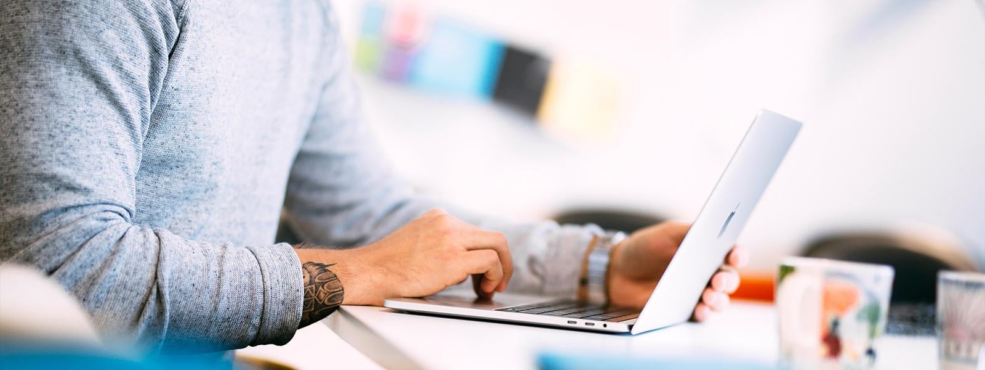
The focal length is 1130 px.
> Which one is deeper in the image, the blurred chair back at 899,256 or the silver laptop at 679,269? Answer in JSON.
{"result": "blurred chair back"}
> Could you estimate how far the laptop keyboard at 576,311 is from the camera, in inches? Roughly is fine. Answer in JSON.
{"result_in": 38}
